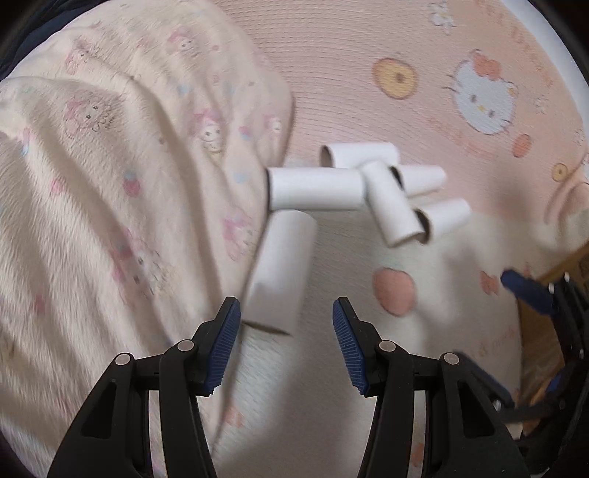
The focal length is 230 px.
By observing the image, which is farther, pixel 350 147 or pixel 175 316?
pixel 350 147

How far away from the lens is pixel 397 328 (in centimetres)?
19.7

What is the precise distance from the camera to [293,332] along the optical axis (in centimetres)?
18.3

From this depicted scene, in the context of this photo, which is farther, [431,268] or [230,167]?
[431,268]

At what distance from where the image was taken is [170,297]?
11.9 centimetres

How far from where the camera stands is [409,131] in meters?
0.274

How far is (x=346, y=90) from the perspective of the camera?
24.7 cm

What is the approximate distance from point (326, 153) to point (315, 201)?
7.8 cm

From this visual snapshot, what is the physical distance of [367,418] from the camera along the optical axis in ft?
0.490

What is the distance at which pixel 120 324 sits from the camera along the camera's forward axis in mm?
87

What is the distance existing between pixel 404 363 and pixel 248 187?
0.175 m

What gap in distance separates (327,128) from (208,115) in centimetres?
17.2

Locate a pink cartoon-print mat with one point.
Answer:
[405, 48]

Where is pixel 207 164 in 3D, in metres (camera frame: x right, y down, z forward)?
(-0.068, -0.065, 0.168)

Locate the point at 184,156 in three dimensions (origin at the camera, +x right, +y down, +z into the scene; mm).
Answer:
(-81, -68, 151)

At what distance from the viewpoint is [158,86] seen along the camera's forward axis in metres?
0.128

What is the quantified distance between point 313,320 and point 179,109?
0.214 metres

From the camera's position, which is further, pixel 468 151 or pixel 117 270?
pixel 468 151
